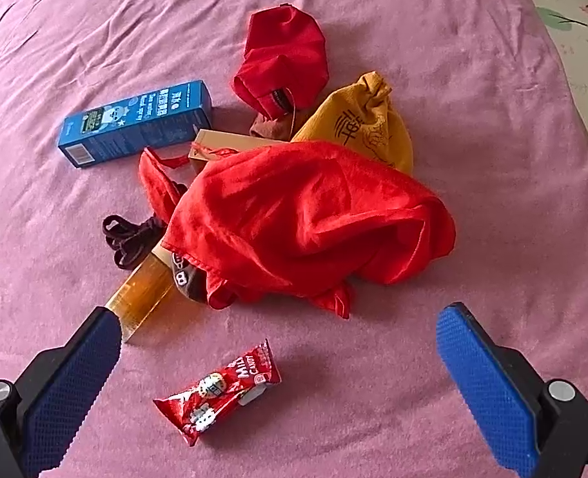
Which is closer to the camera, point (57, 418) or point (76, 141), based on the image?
point (57, 418)

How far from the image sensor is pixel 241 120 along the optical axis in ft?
1.359

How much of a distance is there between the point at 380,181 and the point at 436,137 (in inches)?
6.29

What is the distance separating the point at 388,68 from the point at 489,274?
0.259 metres

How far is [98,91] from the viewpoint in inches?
18.35

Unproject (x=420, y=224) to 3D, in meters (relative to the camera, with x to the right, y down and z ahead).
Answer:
(0.086, -0.008, 0.259)

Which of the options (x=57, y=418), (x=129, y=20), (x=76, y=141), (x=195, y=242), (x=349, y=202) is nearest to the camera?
(x=57, y=418)

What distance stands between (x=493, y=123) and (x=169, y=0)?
51.1 cm

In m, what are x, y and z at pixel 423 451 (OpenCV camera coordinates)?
(0.102, 0.169, 0.267)

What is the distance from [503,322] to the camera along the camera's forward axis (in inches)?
12.09

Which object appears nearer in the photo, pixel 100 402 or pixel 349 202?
pixel 349 202

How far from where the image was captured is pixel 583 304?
30.2cm

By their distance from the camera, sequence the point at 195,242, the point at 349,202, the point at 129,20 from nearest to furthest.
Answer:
1. the point at 349,202
2. the point at 195,242
3. the point at 129,20

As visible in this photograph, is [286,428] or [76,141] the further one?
[76,141]

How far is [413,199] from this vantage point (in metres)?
0.260

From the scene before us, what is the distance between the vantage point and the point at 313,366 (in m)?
0.310

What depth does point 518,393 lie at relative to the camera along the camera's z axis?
0.074m

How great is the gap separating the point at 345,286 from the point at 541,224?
0.687 ft

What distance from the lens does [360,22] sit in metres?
0.456

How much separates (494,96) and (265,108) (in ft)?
0.887

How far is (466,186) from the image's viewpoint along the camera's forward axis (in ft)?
1.177

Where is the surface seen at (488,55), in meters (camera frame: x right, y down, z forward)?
(0.252, -0.226, 0.421)

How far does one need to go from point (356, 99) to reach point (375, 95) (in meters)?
0.021
